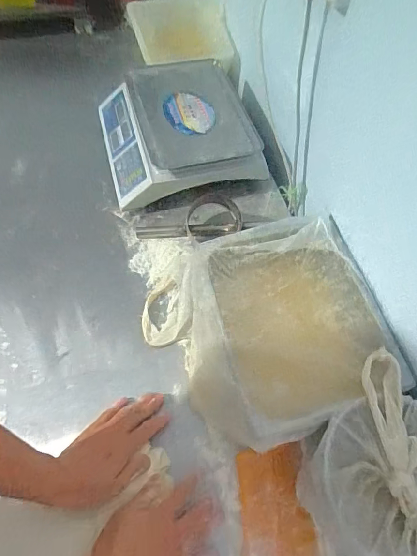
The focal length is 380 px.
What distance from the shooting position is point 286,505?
1.834 feet

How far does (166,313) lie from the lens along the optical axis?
693 millimetres

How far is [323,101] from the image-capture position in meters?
0.67

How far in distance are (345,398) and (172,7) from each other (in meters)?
0.96

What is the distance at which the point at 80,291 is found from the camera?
71.5cm

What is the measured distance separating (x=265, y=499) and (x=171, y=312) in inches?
12.60

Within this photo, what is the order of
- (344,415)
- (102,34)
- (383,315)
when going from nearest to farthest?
(344,415) → (383,315) → (102,34)

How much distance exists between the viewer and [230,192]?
80.1 cm

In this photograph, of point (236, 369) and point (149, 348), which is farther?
point (149, 348)

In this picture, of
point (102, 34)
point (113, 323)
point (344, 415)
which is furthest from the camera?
point (102, 34)

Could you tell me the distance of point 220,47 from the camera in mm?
1031

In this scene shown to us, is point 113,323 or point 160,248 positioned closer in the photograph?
point 113,323

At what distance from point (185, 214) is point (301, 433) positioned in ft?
1.48

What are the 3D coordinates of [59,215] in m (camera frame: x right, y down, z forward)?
(-0.300, -0.128, 0.785)

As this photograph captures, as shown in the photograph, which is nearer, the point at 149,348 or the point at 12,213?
the point at 149,348

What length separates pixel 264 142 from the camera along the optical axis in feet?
2.38

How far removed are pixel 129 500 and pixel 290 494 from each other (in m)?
0.22

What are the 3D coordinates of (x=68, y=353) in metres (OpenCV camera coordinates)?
(-0.228, 0.123, 0.658)

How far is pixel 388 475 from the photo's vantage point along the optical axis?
1.607ft

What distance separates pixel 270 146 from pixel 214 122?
138mm

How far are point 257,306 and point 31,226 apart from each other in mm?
477

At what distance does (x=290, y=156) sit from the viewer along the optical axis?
0.74m

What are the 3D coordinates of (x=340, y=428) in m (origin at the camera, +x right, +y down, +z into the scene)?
(0.175, 0.198, 0.513)
